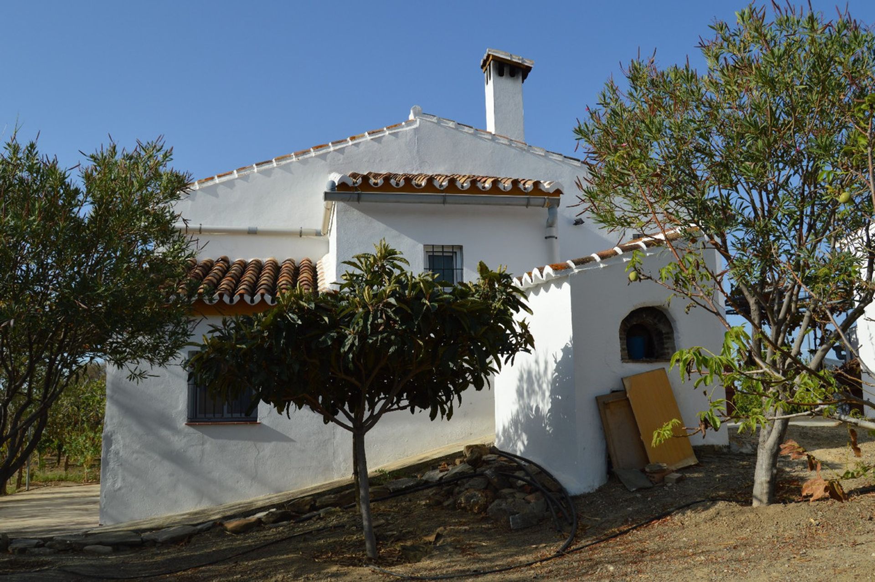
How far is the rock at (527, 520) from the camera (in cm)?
860.9
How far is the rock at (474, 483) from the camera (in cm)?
960.2
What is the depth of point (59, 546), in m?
10.070
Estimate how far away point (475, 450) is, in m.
10.680
